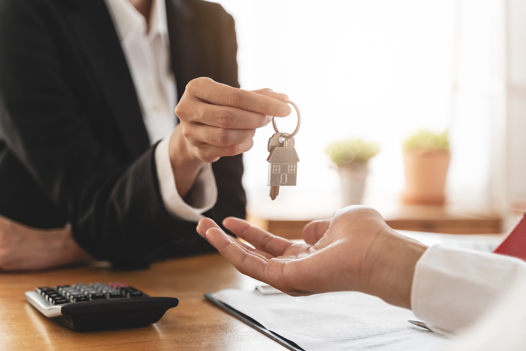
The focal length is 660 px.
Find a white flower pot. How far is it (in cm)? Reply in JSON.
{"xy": [353, 182], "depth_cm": 143.2}
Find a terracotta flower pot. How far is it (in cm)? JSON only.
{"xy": [425, 176], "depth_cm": 173.5}
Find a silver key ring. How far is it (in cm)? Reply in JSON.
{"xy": [297, 126], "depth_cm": 63.3}
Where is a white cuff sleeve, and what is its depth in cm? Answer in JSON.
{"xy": [171, 192], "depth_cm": 78.4}
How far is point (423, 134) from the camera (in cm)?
167.3
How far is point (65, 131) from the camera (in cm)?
90.2
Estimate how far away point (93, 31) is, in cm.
96.9
